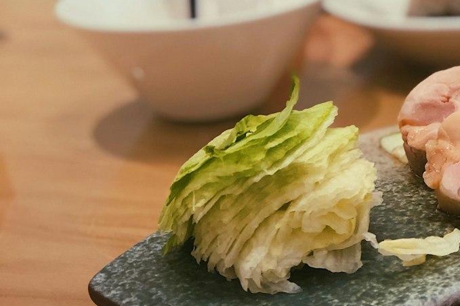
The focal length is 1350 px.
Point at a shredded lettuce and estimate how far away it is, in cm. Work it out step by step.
Pixel: (275, 198)
Edges: (162, 231), (372, 166)
Size in the image = √((372 − 162)² + (231 − 166)²) = 220 px
Real size ≈ 8.6 cm
Distance = focal length × real size ÷ size in the image = 1350 × 8.6 ÷ 220 = 52.8 cm
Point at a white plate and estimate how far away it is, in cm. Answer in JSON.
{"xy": [454, 33], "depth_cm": 71.1}
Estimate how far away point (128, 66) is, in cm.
68.8
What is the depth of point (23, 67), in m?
0.834
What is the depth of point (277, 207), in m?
0.522
